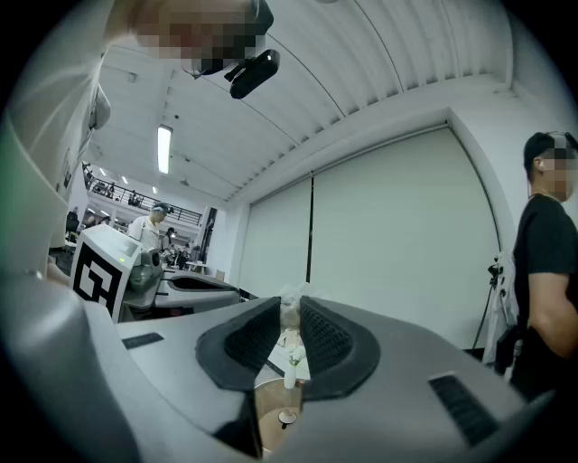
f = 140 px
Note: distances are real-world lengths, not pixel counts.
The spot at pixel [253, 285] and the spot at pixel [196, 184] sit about 2.86 meters from each other.
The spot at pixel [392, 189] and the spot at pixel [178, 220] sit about 11.59 meters from each other.
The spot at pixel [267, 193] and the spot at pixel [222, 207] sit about 1.92 meters from each other.
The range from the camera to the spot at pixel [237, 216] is 3.12 meters.
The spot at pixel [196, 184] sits 3.03 meters from the camera.
